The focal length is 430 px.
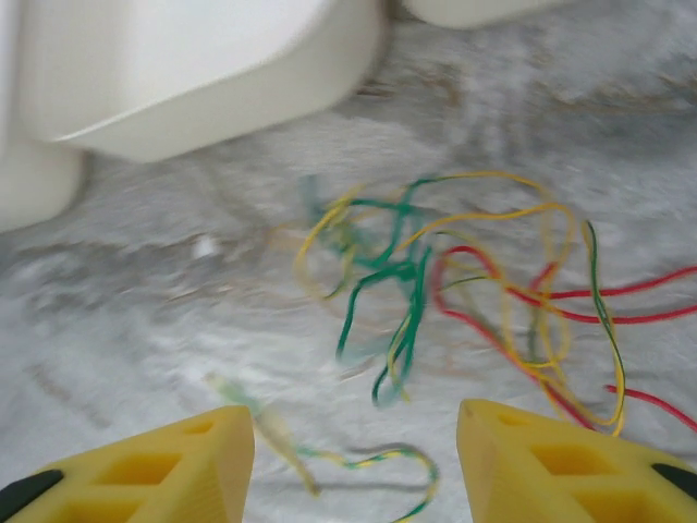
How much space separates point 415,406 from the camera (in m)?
0.233

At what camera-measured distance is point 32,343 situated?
390mm

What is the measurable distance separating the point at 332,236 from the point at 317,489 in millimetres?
152

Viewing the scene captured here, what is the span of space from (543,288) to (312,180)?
0.156m

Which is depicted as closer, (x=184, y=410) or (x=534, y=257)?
(x=534, y=257)

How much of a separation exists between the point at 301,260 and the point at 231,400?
10.6 cm

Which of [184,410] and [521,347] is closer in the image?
[521,347]

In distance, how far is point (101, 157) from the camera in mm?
384

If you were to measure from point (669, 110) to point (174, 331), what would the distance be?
0.330 meters

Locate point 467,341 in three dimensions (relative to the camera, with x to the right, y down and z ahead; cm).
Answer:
(6.3, 4.2, 22.6)

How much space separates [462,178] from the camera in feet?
0.784

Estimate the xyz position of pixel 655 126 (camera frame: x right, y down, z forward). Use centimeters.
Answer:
(14.6, -6.5, 20.2)

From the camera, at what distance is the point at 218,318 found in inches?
11.81

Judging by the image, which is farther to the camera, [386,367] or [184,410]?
[184,410]

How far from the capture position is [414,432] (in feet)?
0.758

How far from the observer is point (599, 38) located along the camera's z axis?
218 millimetres

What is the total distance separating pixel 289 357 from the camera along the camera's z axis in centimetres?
27.1

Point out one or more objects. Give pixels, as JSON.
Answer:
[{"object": "yellow-green cable", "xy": [382, 458]}]
